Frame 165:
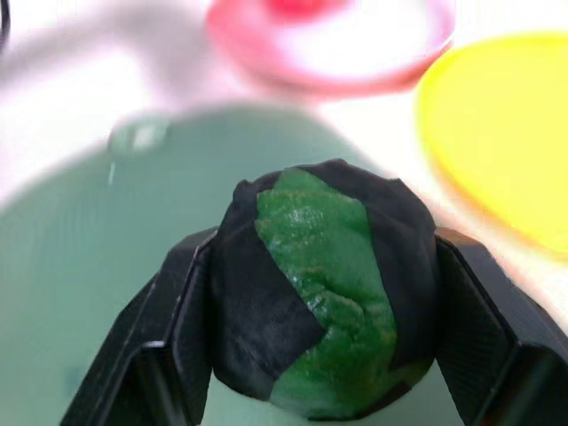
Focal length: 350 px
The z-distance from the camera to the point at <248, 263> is 6.7 centimetres.
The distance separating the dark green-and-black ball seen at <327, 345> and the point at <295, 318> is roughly 0.7 centimetres.
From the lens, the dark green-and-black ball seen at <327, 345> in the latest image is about 5.8 centimetres away.
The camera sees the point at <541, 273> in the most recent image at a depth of 15.7 centimetres.
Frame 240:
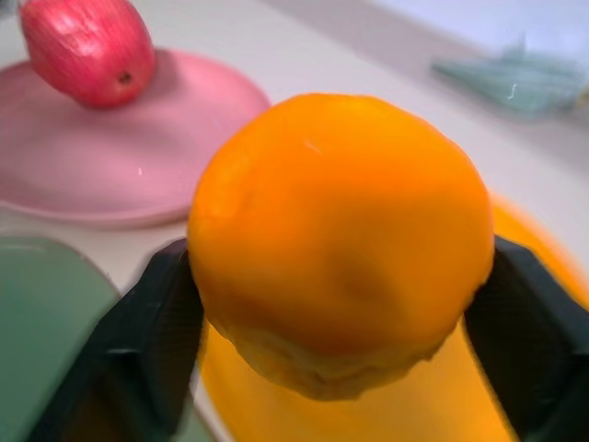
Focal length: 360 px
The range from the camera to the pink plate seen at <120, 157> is 24.0 centimetres.
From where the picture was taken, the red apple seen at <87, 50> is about 23.3 centimetres away.
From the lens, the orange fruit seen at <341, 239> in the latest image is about 6.2 centimetres away.
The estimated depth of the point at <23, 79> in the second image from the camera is 25.4 centimetres.
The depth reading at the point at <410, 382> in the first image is 7.0 centimetres.
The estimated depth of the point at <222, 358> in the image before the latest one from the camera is 7.1 centimetres.
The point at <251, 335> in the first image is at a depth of 6.4 centimetres.
